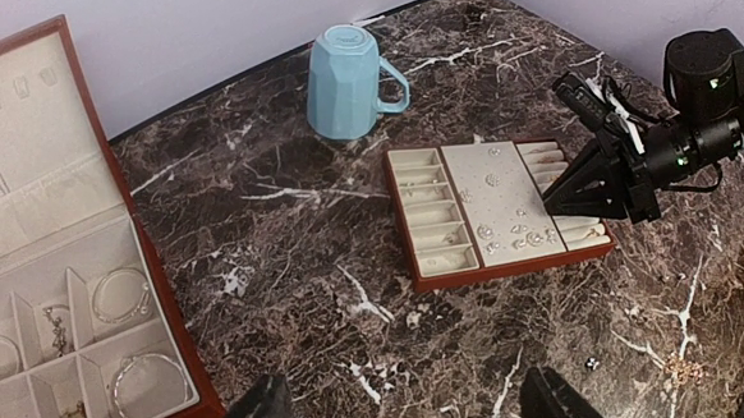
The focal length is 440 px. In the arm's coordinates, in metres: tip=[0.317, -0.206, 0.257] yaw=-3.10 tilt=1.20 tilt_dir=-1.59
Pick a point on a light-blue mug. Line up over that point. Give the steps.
Light-blue mug: pixel (345, 105)
Where the gripper would land: below the picture
Gap right in the picture ~ -0.034 m
Gap up in the picture ~ 0.337 m
Picture right, in the arm's axes = (cos(yaw), sin(yaw)) = (cos(-3.10), sin(-3.10)) = (-0.999, -0.042)
Picture up, in the arm's axes = (-sin(yaw), cos(yaw)) = (0.042, -0.999)
Move = gap right * picture right + gap up * picture up = -0.034 * (-0.999, -0.042) + 0.337 * (0.042, -0.999) = (0.048, -0.335) m
Target = tip + move = (0.317, -0.206) + (0.048, -0.335) = (0.365, -0.541) m
Length of the move = sqrt(0.048**2 + (-0.335)**2) = 0.338 m
Lined up before the move (within 0.02 m)? 0.338 >= 0.02, so no
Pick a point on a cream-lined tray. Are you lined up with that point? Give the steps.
Cream-lined tray: pixel (476, 223)
Where the gripper would land: below the picture
Gap right in the picture ~ 0.097 m
Gap up in the picture ~ 0.216 m
Picture right, in the arm's axes = (cos(yaw), sin(yaw)) = (cos(-3.10), sin(-3.10)) = (-0.999, -0.042)
Picture up, in the arm's axes = (-sin(yaw), cos(yaw)) = (0.042, -0.999)
Move = gap right * picture right + gap up * picture up = 0.097 * (-0.999, -0.042) + 0.216 * (0.042, -0.999) = (-0.088, -0.220) m
Target = tip + move = (0.317, -0.206) + (-0.088, -0.220) = (0.229, -0.426) m
Length of the move = sqrt((-0.088)**2 + (-0.220)**2) = 0.237 m
Lined up (within 0.02 m)? 0.237 >= 0.02, so no
